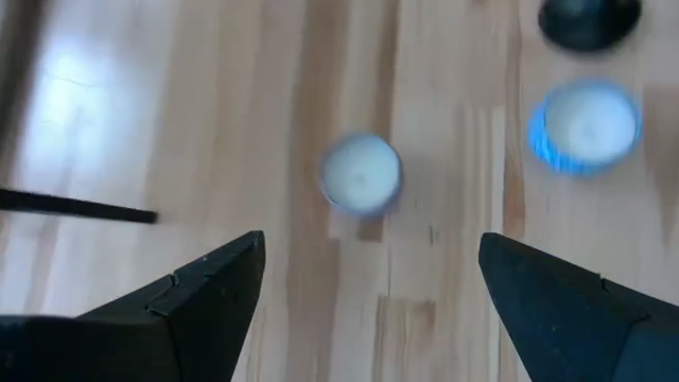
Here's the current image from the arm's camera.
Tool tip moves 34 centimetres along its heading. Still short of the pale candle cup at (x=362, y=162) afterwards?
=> no
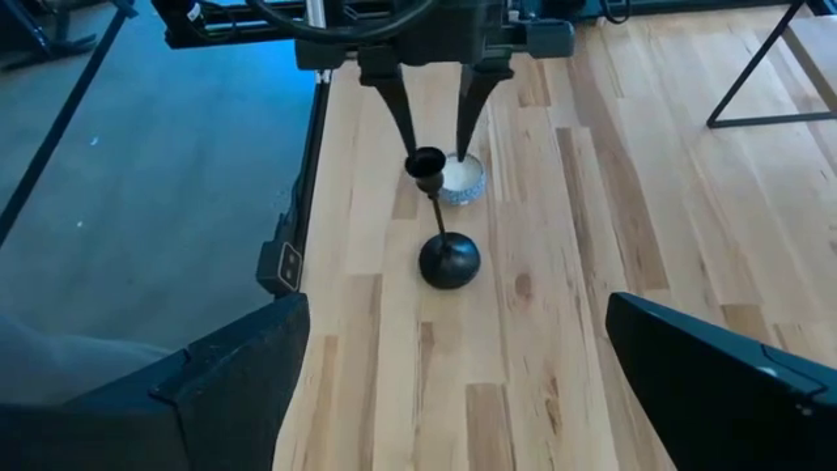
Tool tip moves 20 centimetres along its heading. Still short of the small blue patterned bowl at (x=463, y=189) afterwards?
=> yes
